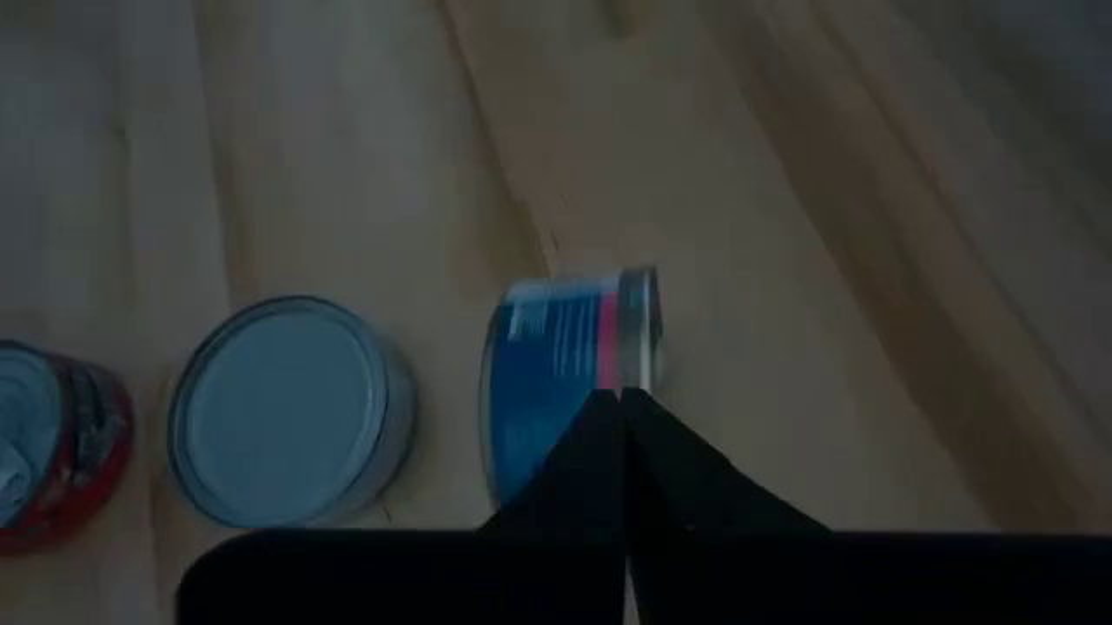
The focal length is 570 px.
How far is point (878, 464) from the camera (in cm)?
19.7
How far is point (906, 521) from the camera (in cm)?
19.1
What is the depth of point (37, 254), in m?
0.281
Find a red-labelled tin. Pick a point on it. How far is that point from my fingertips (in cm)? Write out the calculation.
Where the fingertips would meet: at (615, 411), depth ≈ 10.9 cm
Red-labelled tin: at (66, 424), depth ≈ 21.7 cm
Forward = object depth - fingertip depth = 21.7 - 10.9 = 10.8 cm
Right of the fingertips ≈ -20.3 cm
Down from the fingertips ≈ 2.4 cm
Total distance = sqrt(forward^2 + right^2 + down^2) = sqrt(10.8^2 + (-20.3)^2 + 2.4^2) = 23.1 cm
